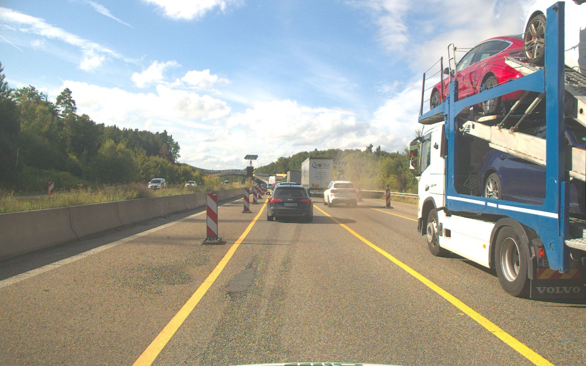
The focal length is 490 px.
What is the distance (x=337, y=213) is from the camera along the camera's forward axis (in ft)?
84.9

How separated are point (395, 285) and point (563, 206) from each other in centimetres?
266

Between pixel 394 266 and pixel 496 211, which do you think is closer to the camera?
pixel 496 211

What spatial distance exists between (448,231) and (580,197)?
4184mm

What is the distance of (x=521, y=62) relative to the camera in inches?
281

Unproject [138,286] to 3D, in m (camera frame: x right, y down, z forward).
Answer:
(-2.32, 1.49, 7.19)

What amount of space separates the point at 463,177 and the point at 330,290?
350cm

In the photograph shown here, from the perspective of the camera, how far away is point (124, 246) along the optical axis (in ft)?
37.9

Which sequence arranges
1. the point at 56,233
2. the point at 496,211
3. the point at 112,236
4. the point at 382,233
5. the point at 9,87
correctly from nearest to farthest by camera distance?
the point at 496,211, the point at 56,233, the point at 112,236, the point at 382,233, the point at 9,87

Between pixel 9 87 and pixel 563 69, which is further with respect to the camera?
pixel 9 87

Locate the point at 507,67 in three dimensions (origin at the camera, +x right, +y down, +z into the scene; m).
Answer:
(3.37, -1.73, 7.92)

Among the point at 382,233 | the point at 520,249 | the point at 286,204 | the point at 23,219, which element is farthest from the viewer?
the point at 286,204

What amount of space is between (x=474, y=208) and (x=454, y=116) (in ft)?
6.11

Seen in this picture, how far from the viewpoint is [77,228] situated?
1271 centimetres

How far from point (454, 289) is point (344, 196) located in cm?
2390

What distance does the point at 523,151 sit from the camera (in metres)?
6.88

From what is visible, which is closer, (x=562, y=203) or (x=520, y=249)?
(x=562, y=203)

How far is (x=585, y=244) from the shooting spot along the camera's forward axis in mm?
5343

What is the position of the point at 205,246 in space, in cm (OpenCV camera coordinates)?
(-230, 157, 1227)

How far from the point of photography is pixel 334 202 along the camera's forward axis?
103ft

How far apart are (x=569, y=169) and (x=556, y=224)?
666 millimetres

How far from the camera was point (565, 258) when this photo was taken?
5805 mm

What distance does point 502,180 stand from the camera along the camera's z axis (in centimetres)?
805
